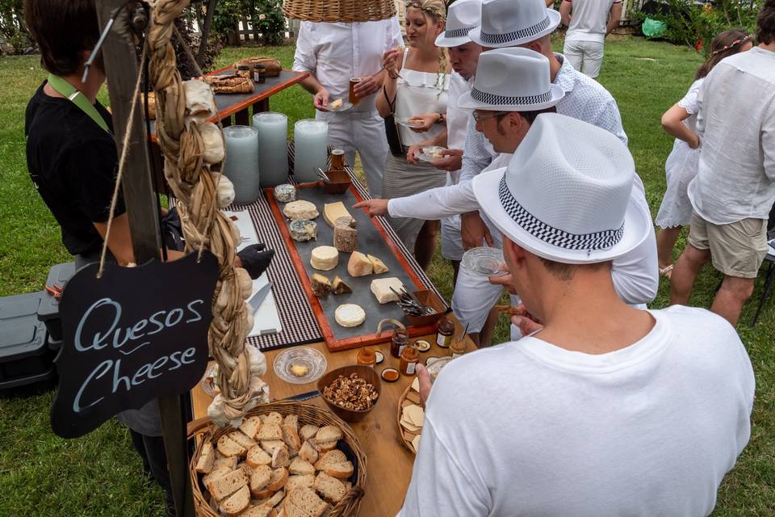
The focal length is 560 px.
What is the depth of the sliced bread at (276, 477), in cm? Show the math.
Edge pixels: (282, 467), (274, 491)
Real span ≈ 7.7 cm
Span in pixels = √((282 − 274)² + (491 − 467)²) = 25 px
Distance from the camera = focal length × real span / span in pixels = 560 × 7.7 / 25 = 172.5 cm
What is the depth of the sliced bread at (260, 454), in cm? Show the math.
Edge pixels: (245, 458), (271, 458)
Real span ≈ 8.0 cm
Span in pixels = 271 − 245 = 26 px
Distance from the camera = focal length × real span / span in pixels = 560 × 8.0 / 26 = 172.3 cm
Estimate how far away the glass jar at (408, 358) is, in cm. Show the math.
Edge pixels: (411, 344), (407, 376)
Real span ≈ 12.7 cm
Span in pixels = √((411 − 407)² + (376 − 344)²) = 32 px
Distance from the camera = focal length × real span / span in pixels = 560 × 12.7 / 32 = 222.2 cm
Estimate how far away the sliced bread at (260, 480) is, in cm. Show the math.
Edge pixels: (266, 465), (255, 496)
Real span ≈ 9.7 cm
Span in pixels = √((266 − 255)² + (496 − 465)²) = 33 px
Distance from the camera = focal length × real span / span in pixels = 560 × 9.7 / 33 = 164.6 cm
